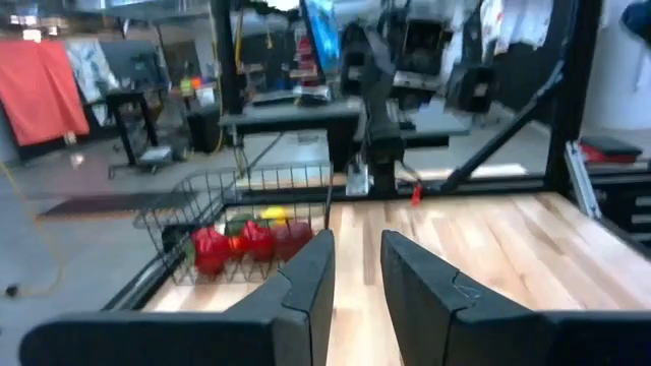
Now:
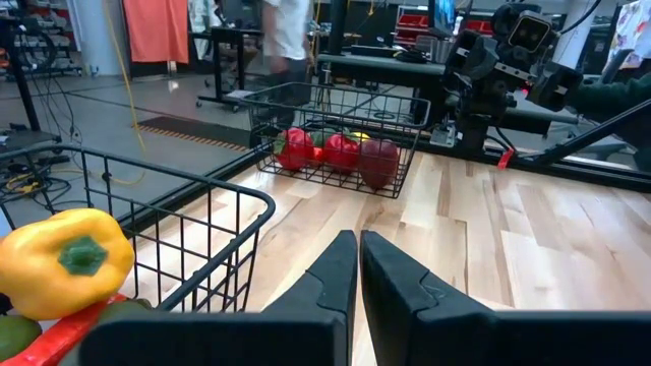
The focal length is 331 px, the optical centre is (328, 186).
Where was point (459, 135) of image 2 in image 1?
[371, 179]
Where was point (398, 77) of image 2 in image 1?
[302, 125]
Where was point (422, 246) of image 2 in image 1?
[356, 334]
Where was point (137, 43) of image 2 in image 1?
[22, 124]
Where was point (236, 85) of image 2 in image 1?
[149, 144]
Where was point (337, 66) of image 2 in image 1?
[242, 127]
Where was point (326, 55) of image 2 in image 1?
[228, 117]
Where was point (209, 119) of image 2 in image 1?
[125, 189]
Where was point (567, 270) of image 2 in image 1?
hidden
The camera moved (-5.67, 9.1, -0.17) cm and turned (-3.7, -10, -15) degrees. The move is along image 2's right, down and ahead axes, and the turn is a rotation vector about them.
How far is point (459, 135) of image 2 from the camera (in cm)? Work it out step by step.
Match in image 1: (371, 179)
Lens distortion: small
Corrected for the turn = (371, 179) rotated by (3.7, 10, 15) degrees = (434, 177)
Shift in y = 177 − 135 = 42 px
Pixels from centre = 177 − 186 = -9 px
Depth = (focal length × move down − pixels from centre × move ahead) / shift = (331 × 9.1 − (-9) × (-0.17)) / 42 = (3012.1 − 1.53) / 42 = 3010.57 / 42 = 71.7 cm
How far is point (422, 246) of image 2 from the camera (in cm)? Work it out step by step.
Match in image 1: (356, 334)
Lens distortion: small
Corrected for the turn = (356, 334) rotated by (3.7, 10, 15) degrees = (377, 321)
Shift in y = 321 − 246 = 75 px
Pixels from centre = 321 − 186 = 135 px
Depth = (focal length × move down − pixels from centre × move ahead) / shift = (331 × 9.1 − 135 × (-0.17)) / 75 = (3012.1 − (-22.95)) / 75 = 3035.05 / 75 = 40.5 cm
